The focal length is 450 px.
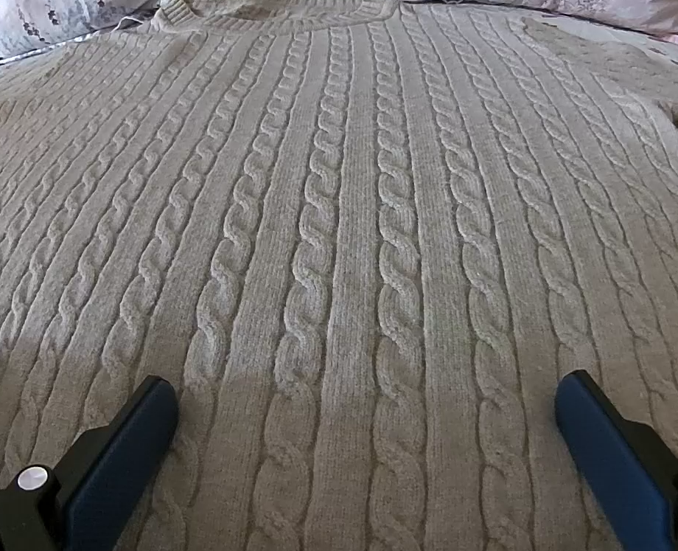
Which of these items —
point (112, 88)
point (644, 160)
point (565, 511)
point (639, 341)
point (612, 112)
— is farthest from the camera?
point (112, 88)

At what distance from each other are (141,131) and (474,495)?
0.698 ft

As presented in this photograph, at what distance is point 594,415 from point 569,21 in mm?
442

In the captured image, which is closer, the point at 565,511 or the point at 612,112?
the point at 565,511

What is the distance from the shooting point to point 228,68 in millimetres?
255

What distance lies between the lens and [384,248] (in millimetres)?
144

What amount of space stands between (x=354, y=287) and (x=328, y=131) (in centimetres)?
9.3

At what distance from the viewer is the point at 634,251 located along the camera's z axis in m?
0.137

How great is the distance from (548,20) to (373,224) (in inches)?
14.61

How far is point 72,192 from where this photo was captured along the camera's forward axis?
17.4 cm

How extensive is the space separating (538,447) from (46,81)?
39.6cm

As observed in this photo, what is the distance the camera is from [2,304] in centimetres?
13.1

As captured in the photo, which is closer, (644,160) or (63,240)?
(63,240)

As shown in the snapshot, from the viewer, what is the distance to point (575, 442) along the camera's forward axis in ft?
0.297

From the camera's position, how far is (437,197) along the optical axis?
0.161 m

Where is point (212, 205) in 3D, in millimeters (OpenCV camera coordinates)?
(-47, -25, 162)

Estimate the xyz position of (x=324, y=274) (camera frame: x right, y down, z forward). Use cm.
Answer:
(-0.4, 0.0, 13.8)

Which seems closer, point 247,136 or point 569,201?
point 569,201

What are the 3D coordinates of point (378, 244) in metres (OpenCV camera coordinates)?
(0.013, -0.010, 0.146)

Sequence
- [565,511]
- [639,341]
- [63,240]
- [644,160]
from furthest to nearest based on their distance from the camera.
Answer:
[644,160] > [63,240] > [639,341] > [565,511]

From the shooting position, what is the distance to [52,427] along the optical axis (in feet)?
0.337

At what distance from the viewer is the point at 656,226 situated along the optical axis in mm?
146

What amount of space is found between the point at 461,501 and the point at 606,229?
0.113m
